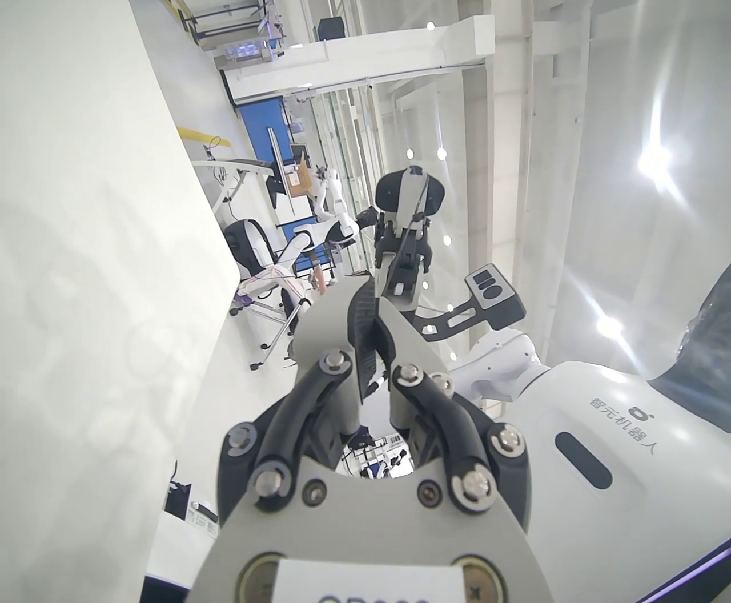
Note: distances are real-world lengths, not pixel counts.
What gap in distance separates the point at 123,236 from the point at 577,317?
4.837m

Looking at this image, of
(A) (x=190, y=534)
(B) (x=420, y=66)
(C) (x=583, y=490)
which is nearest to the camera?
(C) (x=583, y=490)

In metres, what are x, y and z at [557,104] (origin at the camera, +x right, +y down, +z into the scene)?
(2.425, -2.563, 3.354)

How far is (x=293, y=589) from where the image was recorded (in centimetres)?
4.4

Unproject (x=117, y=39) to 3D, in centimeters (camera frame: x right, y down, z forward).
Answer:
(-35.7, -36.9, 33.6)

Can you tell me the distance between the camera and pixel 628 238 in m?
2.978

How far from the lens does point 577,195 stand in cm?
345.6

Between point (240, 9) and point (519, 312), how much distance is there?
16.208ft

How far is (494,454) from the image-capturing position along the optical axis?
2.68 inches

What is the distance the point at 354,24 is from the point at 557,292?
5230mm

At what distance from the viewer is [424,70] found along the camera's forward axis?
3.690m

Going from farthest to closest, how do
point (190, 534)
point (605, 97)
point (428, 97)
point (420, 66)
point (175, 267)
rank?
point (428, 97) → point (420, 66) → point (605, 97) → point (190, 534) → point (175, 267)

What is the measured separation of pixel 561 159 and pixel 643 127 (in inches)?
40.20

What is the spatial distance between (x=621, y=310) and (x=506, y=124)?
294.7 cm

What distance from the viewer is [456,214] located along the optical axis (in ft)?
16.732

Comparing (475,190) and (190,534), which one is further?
(475,190)

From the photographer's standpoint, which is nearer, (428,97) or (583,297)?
(583,297)

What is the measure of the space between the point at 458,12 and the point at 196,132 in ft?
12.828

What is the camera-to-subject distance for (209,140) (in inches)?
108.49

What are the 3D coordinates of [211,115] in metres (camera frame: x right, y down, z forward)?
(-1.864, -2.167, 3.055)

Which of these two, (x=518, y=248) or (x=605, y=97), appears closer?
(x=605, y=97)

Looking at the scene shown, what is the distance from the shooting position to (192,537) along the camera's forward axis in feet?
1.710

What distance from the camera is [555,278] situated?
13.312 feet
